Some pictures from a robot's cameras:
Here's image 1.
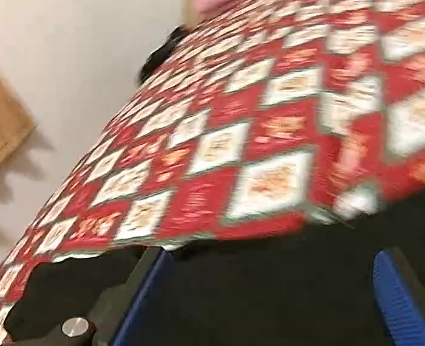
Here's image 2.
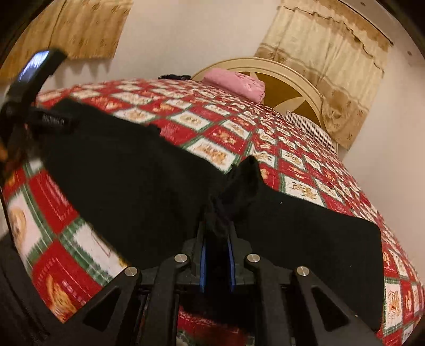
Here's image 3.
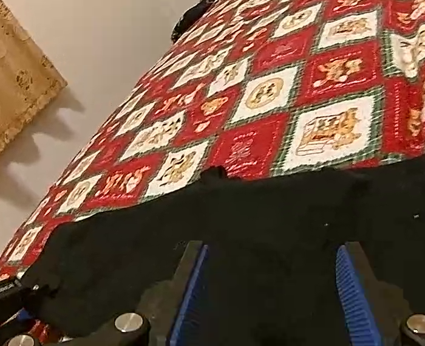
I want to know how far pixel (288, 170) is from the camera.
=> 0.30 meters.
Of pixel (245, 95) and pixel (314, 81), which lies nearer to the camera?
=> Pixel (314, 81).
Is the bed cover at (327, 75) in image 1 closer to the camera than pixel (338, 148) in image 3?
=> No.
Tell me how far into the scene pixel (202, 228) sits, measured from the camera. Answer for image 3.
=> 0.28 meters.
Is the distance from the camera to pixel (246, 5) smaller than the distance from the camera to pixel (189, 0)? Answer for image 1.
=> Yes.
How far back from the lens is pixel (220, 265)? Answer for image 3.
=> 0.24 meters.
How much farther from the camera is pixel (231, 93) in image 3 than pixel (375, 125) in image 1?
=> 0.17 meters.
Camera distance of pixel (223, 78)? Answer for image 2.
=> 1.31 meters.
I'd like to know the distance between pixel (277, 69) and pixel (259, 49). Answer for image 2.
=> 0.33 meters.
